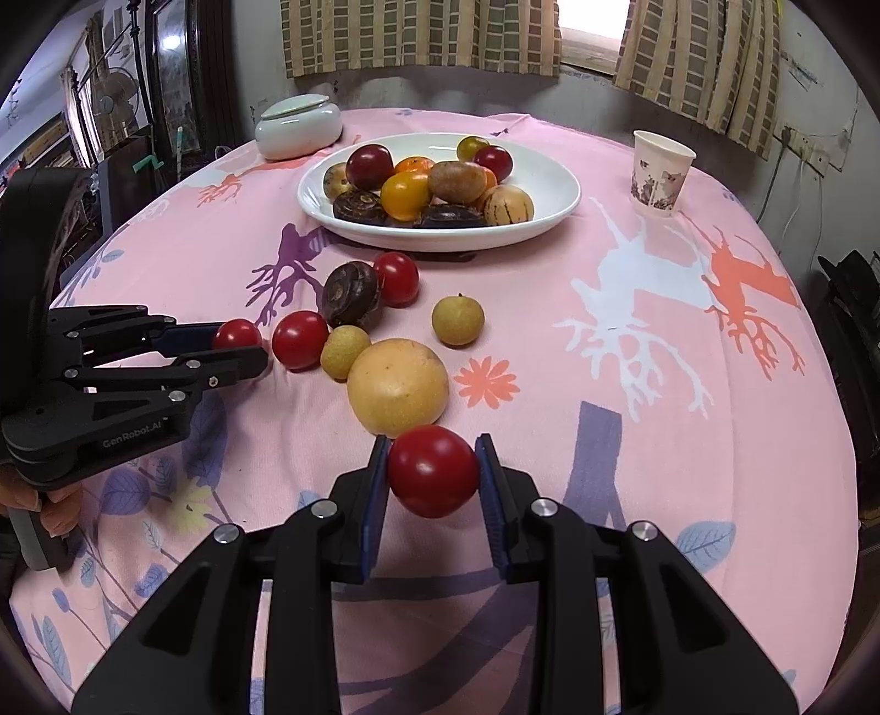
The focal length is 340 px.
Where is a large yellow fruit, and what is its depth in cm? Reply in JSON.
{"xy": [397, 385], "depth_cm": 13.6}
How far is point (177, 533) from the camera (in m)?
0.115
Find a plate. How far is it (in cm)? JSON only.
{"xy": [556, 181], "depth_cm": 28.2}
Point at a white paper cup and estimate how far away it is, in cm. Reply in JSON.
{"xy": [660, 172], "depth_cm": 24.6}
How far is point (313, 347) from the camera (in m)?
0.166
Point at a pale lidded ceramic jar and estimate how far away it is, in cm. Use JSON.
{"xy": [298, 126], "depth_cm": 36.3}
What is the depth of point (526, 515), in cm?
7.6
